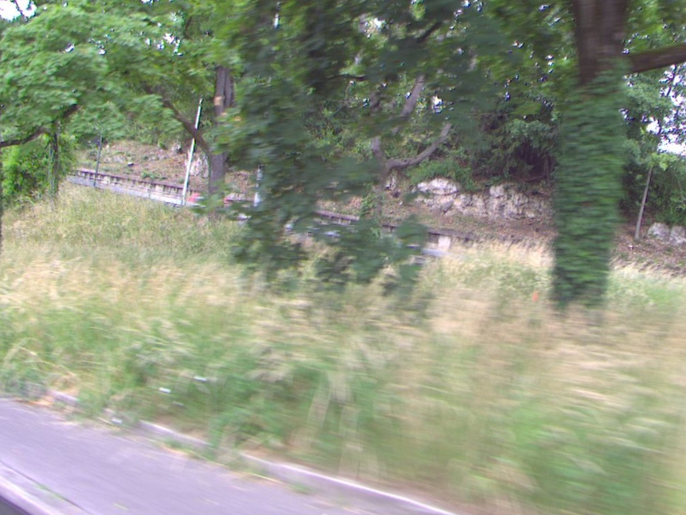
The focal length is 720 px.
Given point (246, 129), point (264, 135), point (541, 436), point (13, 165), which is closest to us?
point (541, 436)

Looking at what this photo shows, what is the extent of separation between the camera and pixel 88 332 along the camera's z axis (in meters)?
8.77

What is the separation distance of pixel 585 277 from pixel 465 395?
13.8 feet

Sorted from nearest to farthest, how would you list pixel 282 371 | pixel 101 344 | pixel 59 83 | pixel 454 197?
pixel 282 371 → pixel 101 344 → pixel 59 83 → pixel 454 197

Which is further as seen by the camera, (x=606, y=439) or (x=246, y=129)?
(x=246, y=129)

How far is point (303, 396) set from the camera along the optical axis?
234 inches

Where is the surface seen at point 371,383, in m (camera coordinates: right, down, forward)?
(0.23, 0.91, 5.40)

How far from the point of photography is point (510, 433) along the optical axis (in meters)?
4.80

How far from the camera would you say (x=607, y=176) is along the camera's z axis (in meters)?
8.57

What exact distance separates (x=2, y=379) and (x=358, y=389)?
4393 millimetres

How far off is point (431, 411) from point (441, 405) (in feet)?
0.33

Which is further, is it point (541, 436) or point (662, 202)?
point (662, 202)

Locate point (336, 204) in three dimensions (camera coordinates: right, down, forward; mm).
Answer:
(-75, -723, 10541)

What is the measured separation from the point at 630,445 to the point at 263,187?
704cm

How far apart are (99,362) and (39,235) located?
23.1 metres

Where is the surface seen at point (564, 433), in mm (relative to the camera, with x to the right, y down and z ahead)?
(1425, 1083, 4461)

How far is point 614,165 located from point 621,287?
14.7 meters

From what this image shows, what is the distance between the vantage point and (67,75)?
1319 centimetres

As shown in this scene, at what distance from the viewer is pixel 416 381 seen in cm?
498

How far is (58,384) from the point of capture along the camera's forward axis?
7.56m

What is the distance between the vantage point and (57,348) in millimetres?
7875

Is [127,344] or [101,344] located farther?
[101,344]

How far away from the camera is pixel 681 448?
3.98 metres
